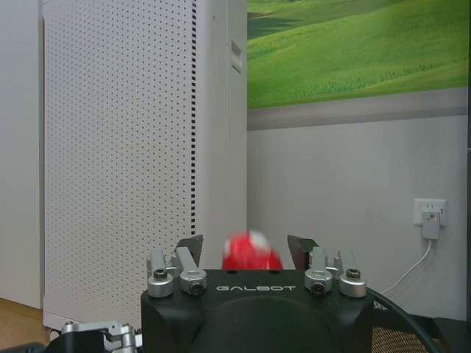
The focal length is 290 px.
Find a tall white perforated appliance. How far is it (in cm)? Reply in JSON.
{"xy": [146, 75], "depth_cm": 68.0}
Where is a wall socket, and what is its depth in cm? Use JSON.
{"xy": [422, 205], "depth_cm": 89.2}
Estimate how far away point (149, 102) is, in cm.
67.7
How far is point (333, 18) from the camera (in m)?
1.000
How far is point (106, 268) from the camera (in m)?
0.741
